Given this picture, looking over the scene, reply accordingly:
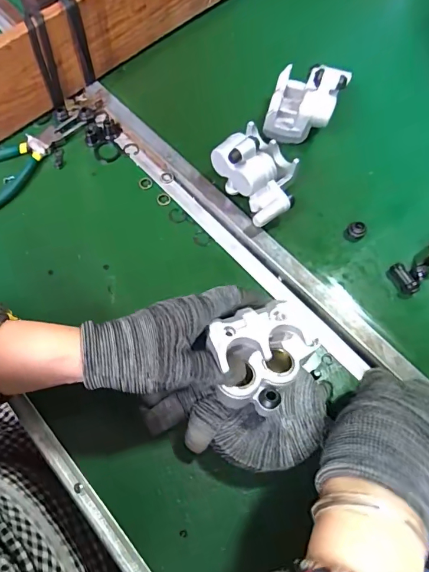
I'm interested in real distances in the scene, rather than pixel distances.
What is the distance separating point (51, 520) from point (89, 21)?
53.1cm

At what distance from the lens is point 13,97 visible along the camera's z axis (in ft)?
1.459

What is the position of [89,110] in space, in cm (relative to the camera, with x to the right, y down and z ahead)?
(-15.9, -20.9, 49.9)

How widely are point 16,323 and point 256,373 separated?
18.5 centimetres

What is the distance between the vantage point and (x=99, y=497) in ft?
1.026

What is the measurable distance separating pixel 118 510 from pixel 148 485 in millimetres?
32

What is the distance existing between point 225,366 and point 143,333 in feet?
0.206

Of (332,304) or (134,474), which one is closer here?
(134,474)

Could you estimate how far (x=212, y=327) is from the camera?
0.296 metres

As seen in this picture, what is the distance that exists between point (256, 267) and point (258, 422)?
0.174 metres

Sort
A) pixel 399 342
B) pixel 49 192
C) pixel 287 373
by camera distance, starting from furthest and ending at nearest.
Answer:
pixel 49 192, pixel 399 342, pixel 287 373

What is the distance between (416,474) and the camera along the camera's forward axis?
24.3 centimetres

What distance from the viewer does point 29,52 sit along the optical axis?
431 mm

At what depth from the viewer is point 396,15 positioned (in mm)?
649

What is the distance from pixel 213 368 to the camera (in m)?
0.281

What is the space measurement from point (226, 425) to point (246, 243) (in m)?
0.197

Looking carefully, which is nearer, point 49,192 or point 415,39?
point 49,192

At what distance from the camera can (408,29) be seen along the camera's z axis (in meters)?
0.637

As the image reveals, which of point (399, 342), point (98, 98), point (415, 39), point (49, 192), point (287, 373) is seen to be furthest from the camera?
point (415, 39)

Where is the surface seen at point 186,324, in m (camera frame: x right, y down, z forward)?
(-0.023, 0.030, 0.280)

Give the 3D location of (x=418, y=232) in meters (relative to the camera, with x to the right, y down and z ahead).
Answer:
(0.209, -0.049, 0.474)

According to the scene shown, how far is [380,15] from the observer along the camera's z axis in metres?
0.644
